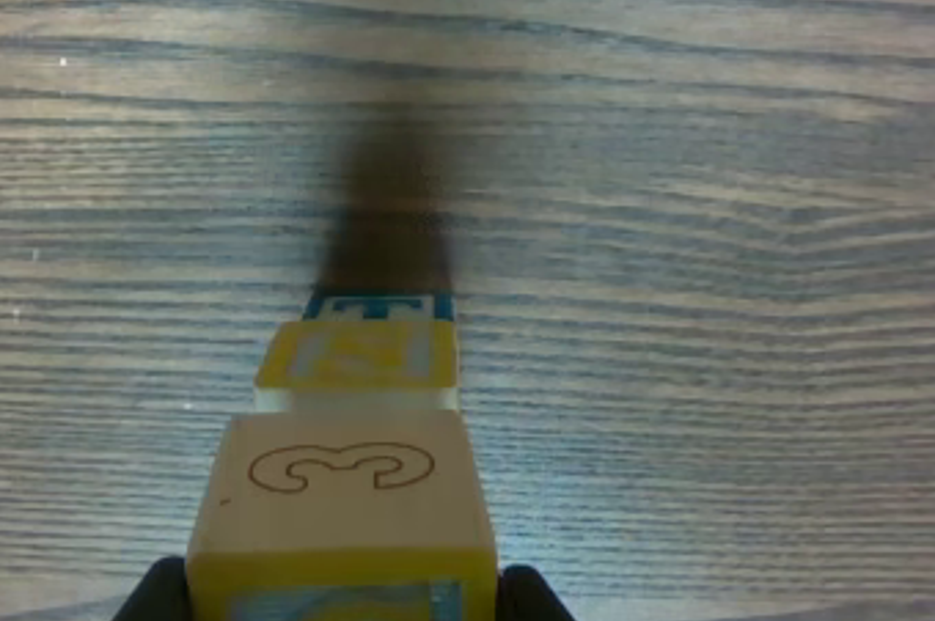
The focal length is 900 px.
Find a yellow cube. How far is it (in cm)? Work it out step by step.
Position in the image: (345, 537)
Endpoints: (193, 596), (493, 596)
Apparent span = 493 − 193 = 300 px
True span ≈ 2.8 cm
Depth = focal length × true span ÷ apparent span = 900 × 2.8 ÷ 300 = 8.4 cm
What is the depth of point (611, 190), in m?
0.18
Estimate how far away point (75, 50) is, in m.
0.18
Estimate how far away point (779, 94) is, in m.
0.17
